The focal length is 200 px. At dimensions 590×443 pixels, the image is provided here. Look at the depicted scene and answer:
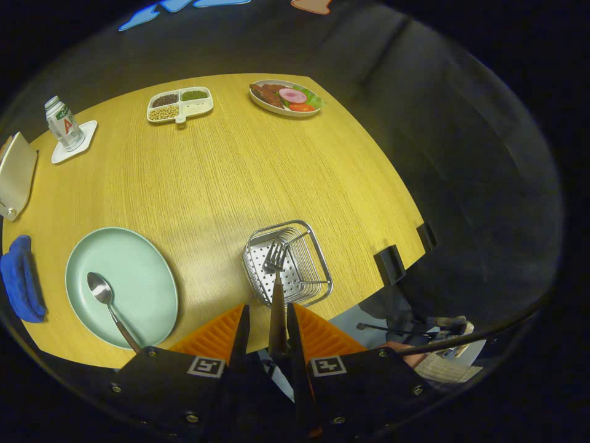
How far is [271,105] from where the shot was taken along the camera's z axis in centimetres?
39.6

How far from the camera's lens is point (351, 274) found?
335mm

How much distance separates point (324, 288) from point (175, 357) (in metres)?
0.271

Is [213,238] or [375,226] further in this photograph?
[375,226]

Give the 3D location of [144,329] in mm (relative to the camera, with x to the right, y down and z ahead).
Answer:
(-204, 175, 172)

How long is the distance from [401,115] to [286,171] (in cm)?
46.7

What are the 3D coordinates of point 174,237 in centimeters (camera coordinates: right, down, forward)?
(-17.7, 2.7, 25.4)

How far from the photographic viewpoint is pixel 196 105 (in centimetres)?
34.9

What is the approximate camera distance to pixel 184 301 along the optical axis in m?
0.225

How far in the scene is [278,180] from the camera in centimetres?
35.5

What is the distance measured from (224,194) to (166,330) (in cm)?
25.9

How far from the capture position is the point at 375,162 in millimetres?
489

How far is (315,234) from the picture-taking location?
0.339 meters

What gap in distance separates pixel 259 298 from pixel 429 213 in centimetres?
50.5

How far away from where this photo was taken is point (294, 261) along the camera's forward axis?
11.73 inches

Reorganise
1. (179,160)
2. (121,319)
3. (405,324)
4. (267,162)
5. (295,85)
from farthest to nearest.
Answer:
(405,324) → (295,85) → (267,162) → (179,160) → (121,319)

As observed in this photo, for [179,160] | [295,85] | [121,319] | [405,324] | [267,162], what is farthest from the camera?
[405,324]

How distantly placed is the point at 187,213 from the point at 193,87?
468 millimetres

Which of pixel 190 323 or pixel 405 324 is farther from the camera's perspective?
pixel 405 324

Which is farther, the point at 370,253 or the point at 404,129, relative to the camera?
the point at 404,129

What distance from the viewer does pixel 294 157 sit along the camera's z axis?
1.282 ft

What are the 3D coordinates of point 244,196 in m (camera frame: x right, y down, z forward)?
(-0.084, -0.048, 0.320)

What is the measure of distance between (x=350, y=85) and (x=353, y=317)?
4.739 feet
